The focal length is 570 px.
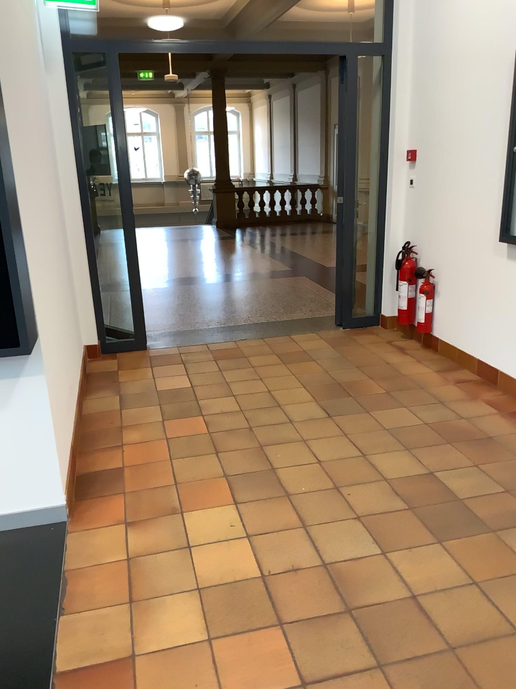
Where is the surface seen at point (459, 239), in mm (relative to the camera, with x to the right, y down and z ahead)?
(1469, -705, 4145)

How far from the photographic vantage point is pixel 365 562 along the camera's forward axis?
2.25 m

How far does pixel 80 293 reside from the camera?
4129mm

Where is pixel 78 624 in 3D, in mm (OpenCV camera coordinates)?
(-621, 997, 1985)

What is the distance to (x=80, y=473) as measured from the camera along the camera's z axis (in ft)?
9.64

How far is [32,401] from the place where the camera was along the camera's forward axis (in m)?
2.42

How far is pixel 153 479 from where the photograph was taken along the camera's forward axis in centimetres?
286

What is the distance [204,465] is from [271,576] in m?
0.89

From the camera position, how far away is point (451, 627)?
1.94 meters

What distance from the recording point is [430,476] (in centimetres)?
284

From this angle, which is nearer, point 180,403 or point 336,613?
point 336,613

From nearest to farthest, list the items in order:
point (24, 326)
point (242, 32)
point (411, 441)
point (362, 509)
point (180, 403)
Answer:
point (24, 326) < point (362, 509) < point (411, 441) < point (180, 403) < point (242, 32)

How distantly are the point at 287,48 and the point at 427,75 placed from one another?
1.10 metres

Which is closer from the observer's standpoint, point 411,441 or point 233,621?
point 233,621

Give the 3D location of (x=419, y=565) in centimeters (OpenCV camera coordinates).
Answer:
(63, 89, 223)

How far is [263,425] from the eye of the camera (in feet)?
11.2

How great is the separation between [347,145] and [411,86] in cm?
67

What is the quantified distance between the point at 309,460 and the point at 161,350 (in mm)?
2062

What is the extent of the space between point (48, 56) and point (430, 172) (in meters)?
2.91

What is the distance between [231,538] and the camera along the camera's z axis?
2406 mm

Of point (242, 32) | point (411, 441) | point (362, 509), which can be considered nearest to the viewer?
point (362, 509)

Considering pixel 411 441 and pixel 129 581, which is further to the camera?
pixel 411 441

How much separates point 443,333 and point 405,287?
536 millimetres
